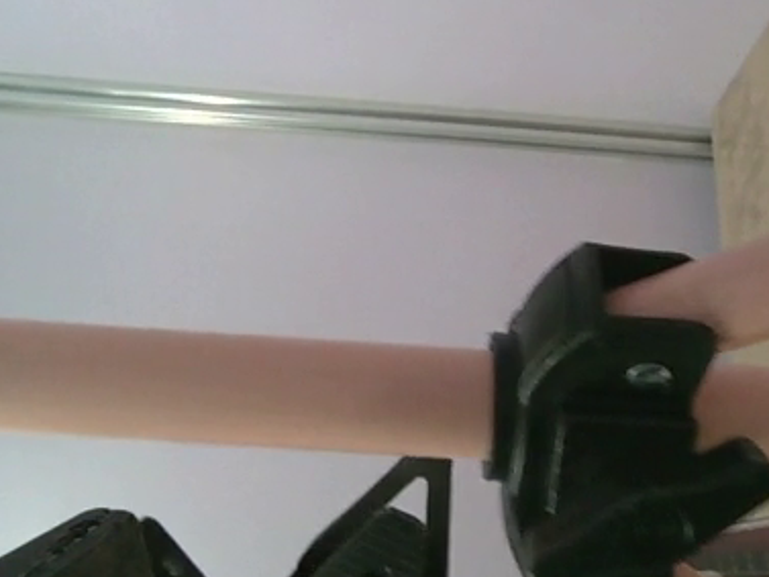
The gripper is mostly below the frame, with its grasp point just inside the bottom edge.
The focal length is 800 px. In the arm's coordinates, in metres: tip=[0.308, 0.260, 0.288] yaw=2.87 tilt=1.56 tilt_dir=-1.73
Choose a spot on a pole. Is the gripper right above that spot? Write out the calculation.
Pole: at (151, 376)
Spot straight below the gripper: right of the picture
Error right in the picture ~ -0.005 m
Error up in the picture ~ 0.034 m
Picture right, in the arm's axes = (cos(yaw), sin(yaw)) = (cos(2.87), sin(2.87)) = (-0.963, 0.268)
Picture up, in the arm's axes = (-sin(yaw), cos(yaw)) = (-0.268, -0.963)
Move = error right * picture right + error up * picture up = -0.005 * (-0.963, 0.268) + 0.034 * (-0.268, -0.963) = (-0.004, -0.034) m
New position = tip + move = (0.308, 0.260) + (-0.004, -0.034) = (0.304, 0.226) m
Length of the move = sqrt((-0.004)**2 + (-0.034)**2) = 0.034 m
Lined up (within 0.02 m)? 0.034 >= 0.02, so no
